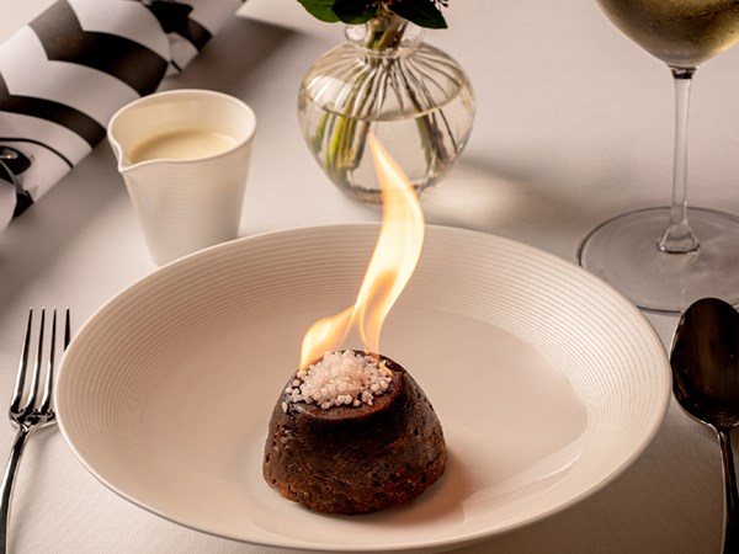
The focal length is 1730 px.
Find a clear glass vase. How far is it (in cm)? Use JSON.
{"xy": [384, 107], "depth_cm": 84.3}
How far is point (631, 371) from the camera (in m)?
0.676
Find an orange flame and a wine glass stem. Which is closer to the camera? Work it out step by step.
Orange flame: pixel (379, 267), depth ≈ 72.1 cm
Wine glass stem: pixel (678, 208), depth ≈ 83.6 cm
Comparison: 72.1 < 83.6
Answer: orange flame
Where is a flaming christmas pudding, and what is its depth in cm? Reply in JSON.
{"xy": [355, 390], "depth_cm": 65.4}
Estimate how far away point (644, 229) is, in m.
0.861
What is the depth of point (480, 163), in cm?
91.8
